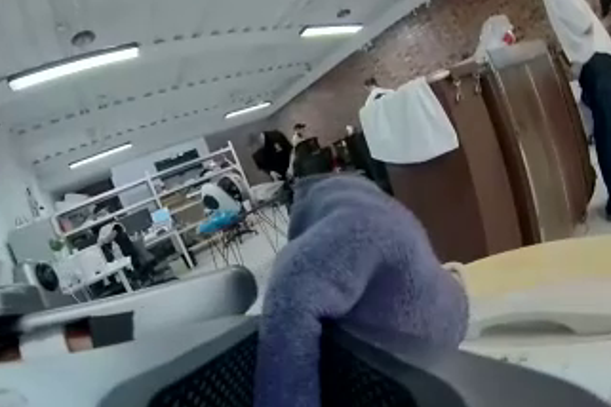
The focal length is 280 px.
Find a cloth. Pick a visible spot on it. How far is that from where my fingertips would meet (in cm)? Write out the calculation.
Where the fingertips would meet: pixel (276, 308), depth ~ 10.7 cm
Cloth: pixel (408, 126), depth ~ 84.4 cm
Forward = object depth - fingertip depth = 84.4 - 10.7 = 73.7 cm
Right of the fingertips ~ 35.9 cm
Down from the fingertips ~ -20.2 cm
Straight-line distance = sqrt(forward**2 + right**2 + down**2) = sqrt(73.7**2 + 35.9**2 + (-20.2)**2) = 84.4 cm
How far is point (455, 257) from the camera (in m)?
0.910
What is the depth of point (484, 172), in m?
0.795
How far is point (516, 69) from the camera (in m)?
0.917
